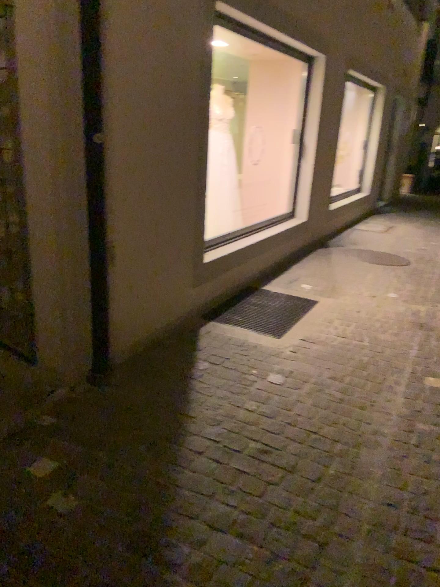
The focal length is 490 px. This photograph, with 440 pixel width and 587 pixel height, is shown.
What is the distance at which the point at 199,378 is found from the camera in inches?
106

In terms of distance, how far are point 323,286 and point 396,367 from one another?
150cm

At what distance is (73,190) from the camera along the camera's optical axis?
221cm

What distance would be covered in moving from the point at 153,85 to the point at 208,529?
2110 mm

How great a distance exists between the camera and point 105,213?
93.0 inches

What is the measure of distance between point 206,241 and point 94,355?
1291mm

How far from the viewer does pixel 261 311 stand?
372cm

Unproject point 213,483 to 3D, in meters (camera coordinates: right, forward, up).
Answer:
(-0.02, 1.92, -0.78)

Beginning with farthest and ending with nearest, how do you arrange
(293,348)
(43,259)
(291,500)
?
(293,348), (43,259), (291,500)

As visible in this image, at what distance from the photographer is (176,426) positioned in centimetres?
225

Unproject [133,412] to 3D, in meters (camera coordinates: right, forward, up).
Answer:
(-0.41, 2.34, -0.60)

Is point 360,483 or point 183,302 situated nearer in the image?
point 360,483

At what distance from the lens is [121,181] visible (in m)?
2.48

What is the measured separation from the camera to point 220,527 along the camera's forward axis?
1.72 meters

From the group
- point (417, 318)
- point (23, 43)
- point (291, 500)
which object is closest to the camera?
point (291, 500)

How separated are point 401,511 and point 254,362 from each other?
1260mm

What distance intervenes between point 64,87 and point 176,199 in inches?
39.8

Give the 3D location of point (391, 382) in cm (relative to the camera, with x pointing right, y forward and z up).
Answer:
(98, 278, -55)

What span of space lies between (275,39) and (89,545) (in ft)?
12.6

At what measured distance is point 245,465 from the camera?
80.1 inches

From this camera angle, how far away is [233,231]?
410 cm

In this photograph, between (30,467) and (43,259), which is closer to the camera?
(30,467)

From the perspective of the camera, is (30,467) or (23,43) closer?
(30,467)
